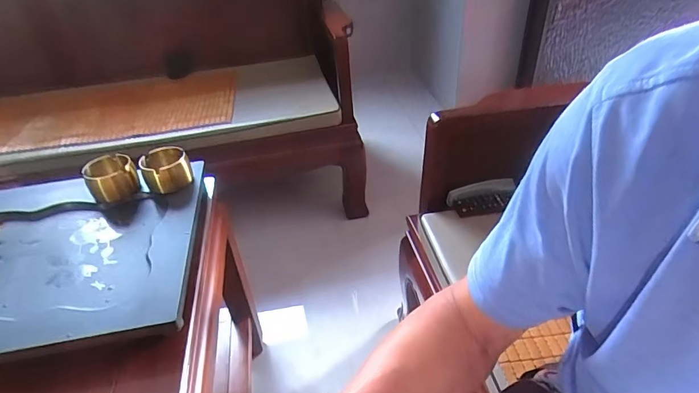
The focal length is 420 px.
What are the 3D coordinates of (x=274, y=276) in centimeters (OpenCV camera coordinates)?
(-23.9, 25.5, 135.5)

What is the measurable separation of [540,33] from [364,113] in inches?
29.36

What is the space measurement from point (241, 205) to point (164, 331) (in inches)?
33.95

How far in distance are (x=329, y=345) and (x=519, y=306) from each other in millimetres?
924

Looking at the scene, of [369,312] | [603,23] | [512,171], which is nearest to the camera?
[512,171]

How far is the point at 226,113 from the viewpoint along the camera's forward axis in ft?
4.444

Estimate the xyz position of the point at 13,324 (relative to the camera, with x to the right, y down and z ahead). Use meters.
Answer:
(-0.413, 0.158, 0.522)

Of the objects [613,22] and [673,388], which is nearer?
[673,388]

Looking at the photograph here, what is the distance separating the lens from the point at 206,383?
0.624 m

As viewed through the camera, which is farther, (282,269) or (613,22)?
(613,22)

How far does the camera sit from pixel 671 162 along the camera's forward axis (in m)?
0.223

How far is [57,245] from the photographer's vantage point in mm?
640

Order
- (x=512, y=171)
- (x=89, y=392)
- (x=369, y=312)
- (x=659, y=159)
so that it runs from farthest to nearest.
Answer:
(x=369, y=312) > (x=512, y=171) > (x=89, y=392) > (x=659, y=159)

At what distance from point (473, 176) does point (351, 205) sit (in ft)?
2.226

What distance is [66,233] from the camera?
663 millimetres

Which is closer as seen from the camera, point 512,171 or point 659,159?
point 659,159

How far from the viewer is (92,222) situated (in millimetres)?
679

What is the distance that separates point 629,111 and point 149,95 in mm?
1437

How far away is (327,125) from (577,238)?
107.2 centimetres

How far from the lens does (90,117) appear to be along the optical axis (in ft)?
4.573

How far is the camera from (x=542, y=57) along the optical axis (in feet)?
5.455

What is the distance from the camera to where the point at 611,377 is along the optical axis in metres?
0.288

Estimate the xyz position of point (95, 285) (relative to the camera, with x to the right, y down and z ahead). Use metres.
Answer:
(-0.342, 0.120, 0.571)
